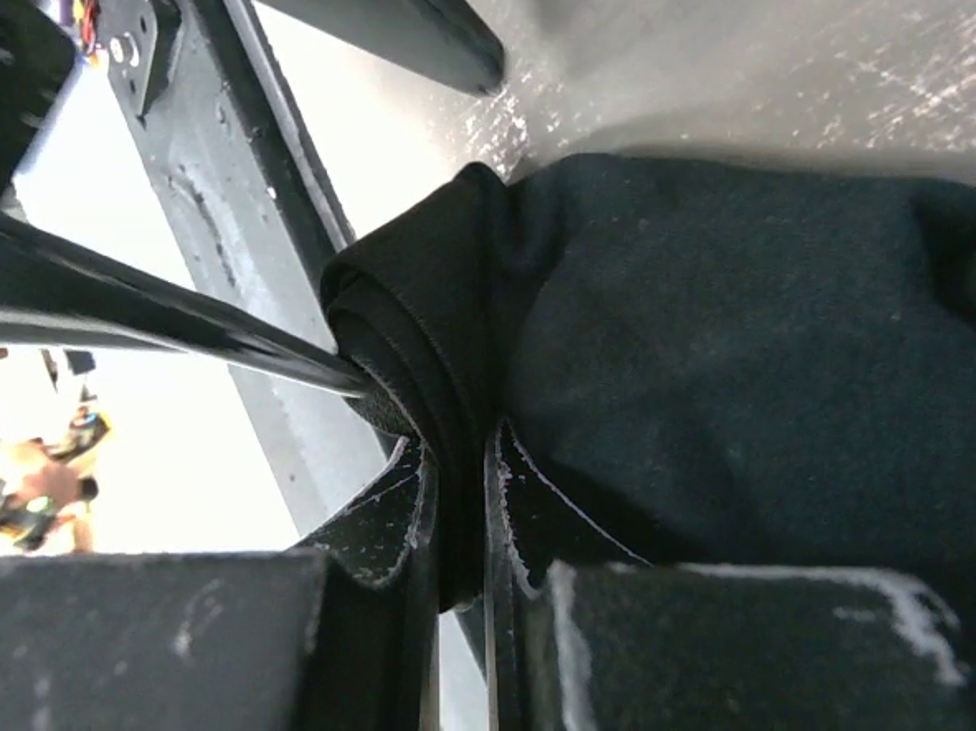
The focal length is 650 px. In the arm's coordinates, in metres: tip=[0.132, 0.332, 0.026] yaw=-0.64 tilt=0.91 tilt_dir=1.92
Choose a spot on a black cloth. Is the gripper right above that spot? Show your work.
Black cloth: pixel (755, 363)
Spot straight below the gripper: (523, 402)
Gap right in the picture: about 0.060 m
Gap up in the picture: about 0.038 m
Picture right, in the arm's axes = (cos(yaw), sin(yaw)) = (cos(-0.64), sin(-0.64)) = (0.802, -0.597)
Picture up, in the arm's axes = (-sin(yaw), cos(yaw)) = (0.597, 0.802)
Move = gap right * picture right + gap up * picture up = 0.060 * (0.802, -0.597) + 0.038 * (0.597, 0.802) = (0.071, -0.005) m
Target = tip + move = (0.132, 0.332) + (0.071, -0.005) = (0.203, 0.327) m
Distance to move = sqrt(0.071^2 + (-0.005)^2) = 0.071 m
Lined up (within 0.02 m)? 0.071 >= 0.02, so no
